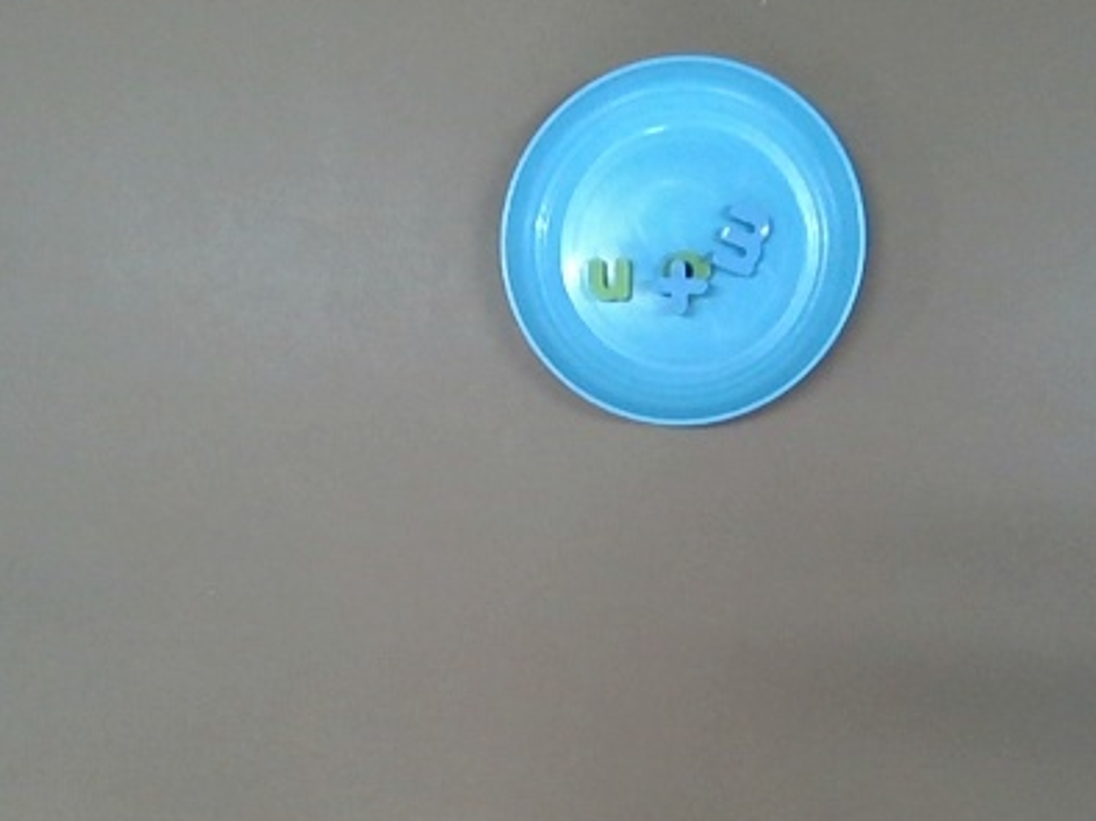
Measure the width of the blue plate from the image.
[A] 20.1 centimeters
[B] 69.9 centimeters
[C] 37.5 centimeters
[A]
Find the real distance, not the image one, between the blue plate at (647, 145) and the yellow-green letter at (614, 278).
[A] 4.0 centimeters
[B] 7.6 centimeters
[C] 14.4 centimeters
[B]
